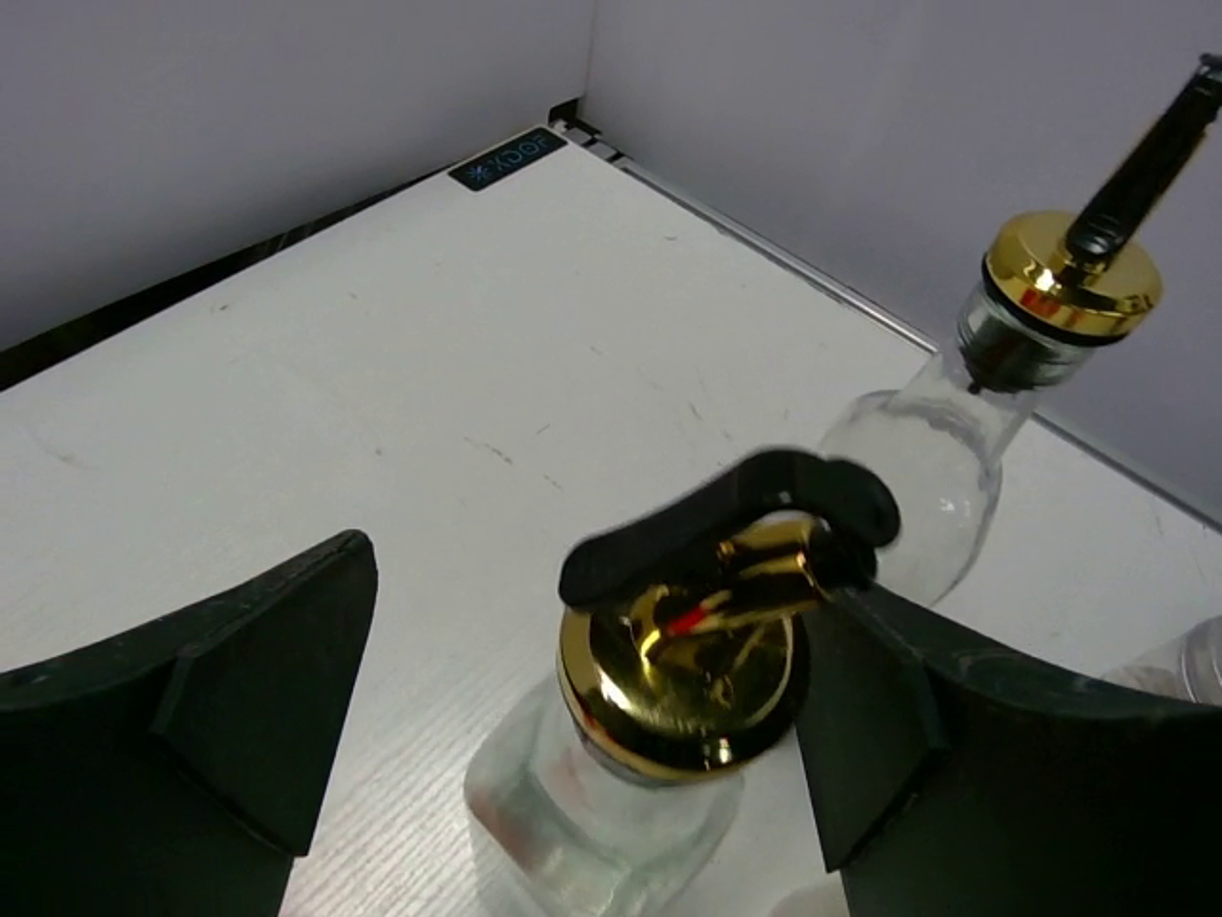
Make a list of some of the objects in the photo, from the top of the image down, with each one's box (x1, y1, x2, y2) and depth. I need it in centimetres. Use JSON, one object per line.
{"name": "clear glass bottle", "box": [817, 338, 1037, 606], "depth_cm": 20.0}
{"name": "clear glass bottle", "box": [464, 449, 899, 917], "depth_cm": 9.7}

